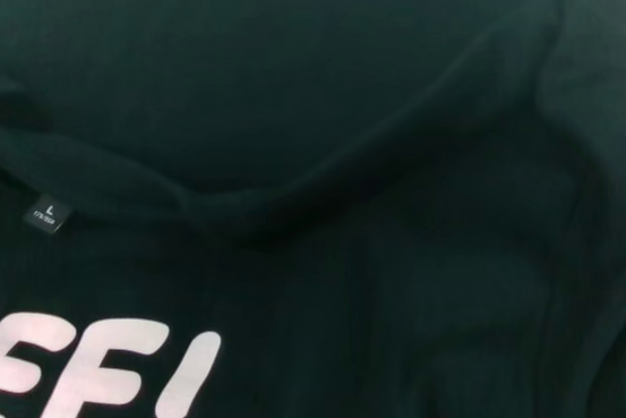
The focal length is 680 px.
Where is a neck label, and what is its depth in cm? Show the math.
Pixel: (46, 213)
Opposite edges: (38, 228), (57, 200)
Apparent size = √((57 − 38)² + (228 − 200)²) = 34 px
Real size ≈ 1.4 cm
Distance from the camera = focal length × real size ÷ apparent size = 680 × 1.4 ÷ 34 = 28.0 cm
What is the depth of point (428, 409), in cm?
21.2
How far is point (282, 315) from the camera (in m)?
0.248
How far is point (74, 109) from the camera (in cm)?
34.7
